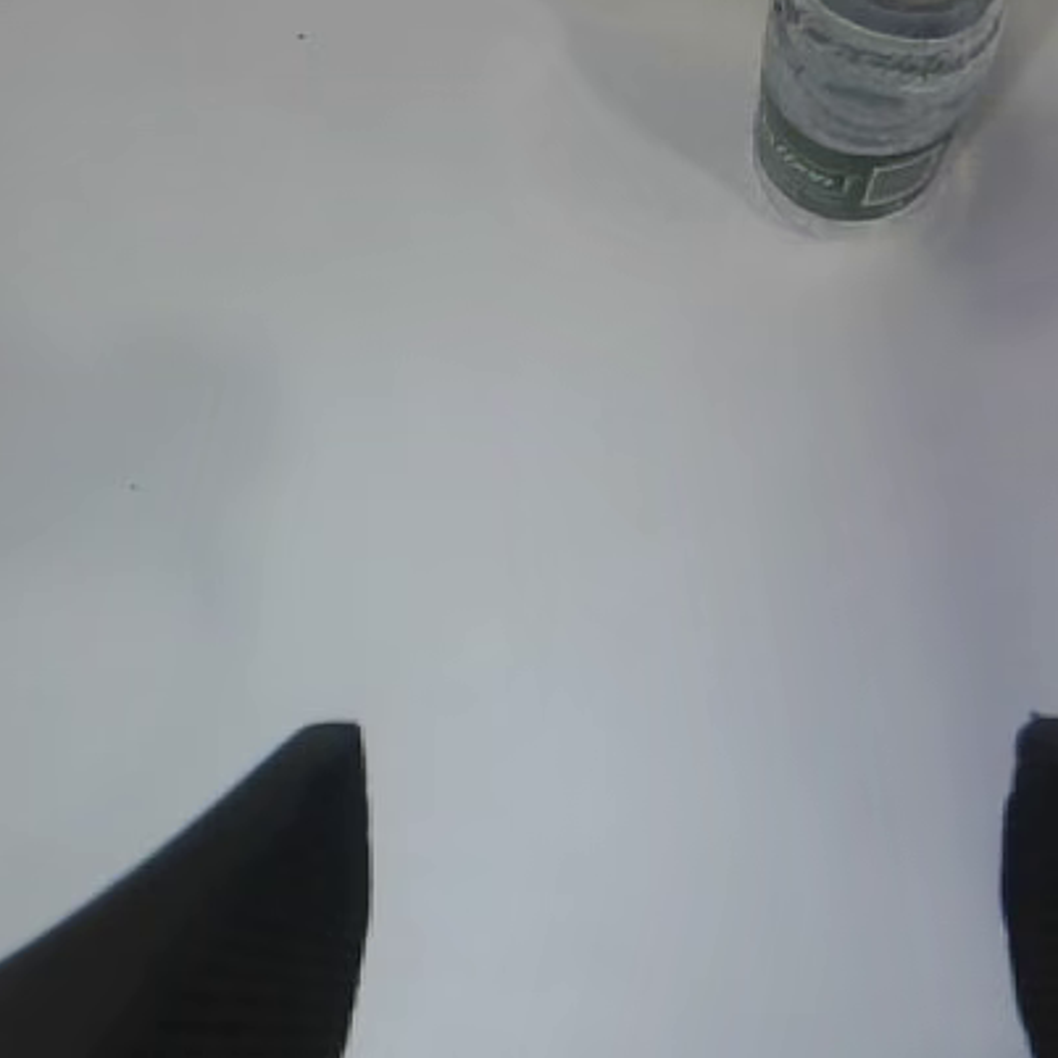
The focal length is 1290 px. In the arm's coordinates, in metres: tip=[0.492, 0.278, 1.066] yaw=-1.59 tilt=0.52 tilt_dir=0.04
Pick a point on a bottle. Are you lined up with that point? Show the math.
Bottle: at (880, 48)
Spot straight below the gripper: (702, 714)
Gap right in the picture ~ 0.042 m
Gap up in the picture ~ 0.160 m
Picture right, in the arm's axes = (cos(yaw), sin(yaw)) = (cos(-1.59), sin(-1.59)) = (-0.019, -1.000)
Picture up, in the arm's axes = (-sin(yaw), cos(yaw)) = (1.000, -0.019)
Move = gap right * picture right + gap up * picture up = 0.042 * (-0.019, -1.000) + 0.160 * (1.000, -0.019) = (0.159, -0.045) m
New position = tip + move = (0.492, 0.278) + (0.159, -0.045) = (0.651, 0.233) m
Length of the move = sqrt(0.159**2 + (-0.045)**2) = 0.165 m
Lined up (within 0.02 m)? 0.165 >= 0.02, so no
